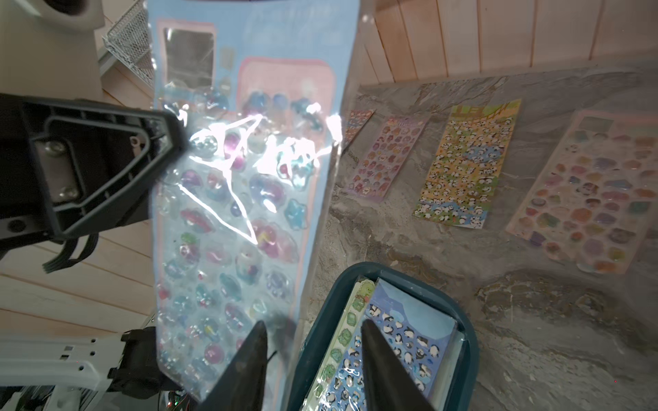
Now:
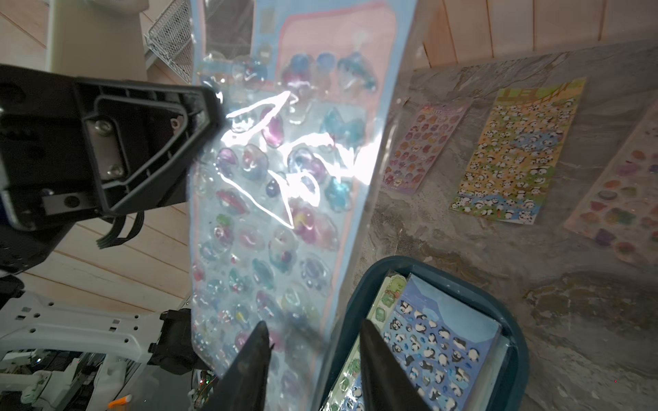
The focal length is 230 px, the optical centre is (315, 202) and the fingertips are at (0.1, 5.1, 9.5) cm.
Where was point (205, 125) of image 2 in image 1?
[168, 149]
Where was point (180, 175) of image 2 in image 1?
[141, 195]
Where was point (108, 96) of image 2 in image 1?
[60, 117]
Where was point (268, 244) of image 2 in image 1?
[235, 259]
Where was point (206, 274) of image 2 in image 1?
[172, 291]
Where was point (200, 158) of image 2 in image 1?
[163, 179]
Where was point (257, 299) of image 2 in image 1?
[226, 311]
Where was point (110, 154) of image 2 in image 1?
[63, 175]
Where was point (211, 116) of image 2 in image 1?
[174, 141]
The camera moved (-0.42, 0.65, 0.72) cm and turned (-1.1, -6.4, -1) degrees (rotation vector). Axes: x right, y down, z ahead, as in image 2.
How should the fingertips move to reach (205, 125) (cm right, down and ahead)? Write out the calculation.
Same point in image 1: (168, 149)
Lens distortion: small
With the camera's turn undone = (168, 149) rotated by (1.1, 6.4, 1) degrees = (202, 146)
Shift in y = 146 - 125 = 21 px
Pixels from centre = 146 - 202 = -56 px
Depth = (focal length * move down - pixels from centre * move ahead) / shift = (230 * 0.65 - (-56) * 0.72) / 21 = (149.5 - (-40.32)) / 21 = 189.82 / 21 = 9.0 cm
Right of the camera: about -4.3 cm
Down from the camera: about -2.8 cm
Offset = (right, down, depth) - fingertips = (-4.3, -2.8, 9.0) - (0.1, 5.1, 9.5) = (-4.4, -7.9, -0.5) cm
Would the fingertips close on that exact spot? no
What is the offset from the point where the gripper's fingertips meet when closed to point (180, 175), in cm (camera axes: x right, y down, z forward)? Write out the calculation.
Same point in image 1: (141, 195)
Lens distortion: small, but non-square pixels can throw off triangulation
Estimated depth: about 11.7 cm
Right of the camera = (x - centre x) * depth / focal length = (180 - 315) * 11.7 / 230 = -6.9 cm
Down from the camera = (y - centre y) * depth / focal length = (175 - 202) * 11.7 / 230 = -1.4 cm
Offset = (right, down, depth) - fingertips = (-6.9, -1.4, 11.7) - (0.1, 5.1, 9.5) = (-7.0, -6.5, 2.2) cm
Would the fingertips close on that exact spot? no
